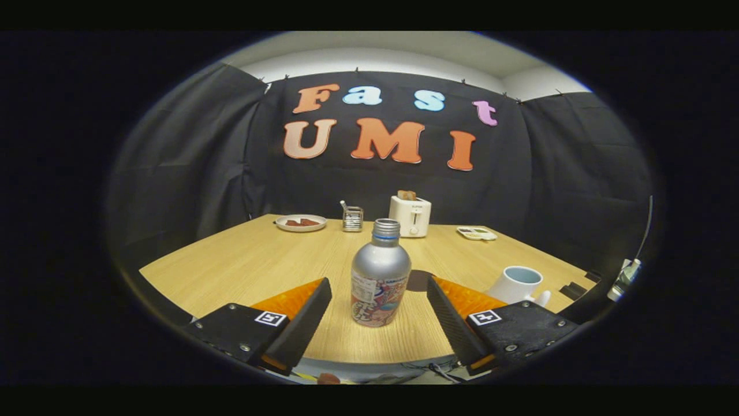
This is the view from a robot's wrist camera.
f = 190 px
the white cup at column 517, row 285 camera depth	16.6 cm
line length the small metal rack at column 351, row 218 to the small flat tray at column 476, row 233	46.9 cm
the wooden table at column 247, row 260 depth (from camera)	32.7 cm
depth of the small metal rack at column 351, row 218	63.9 cm
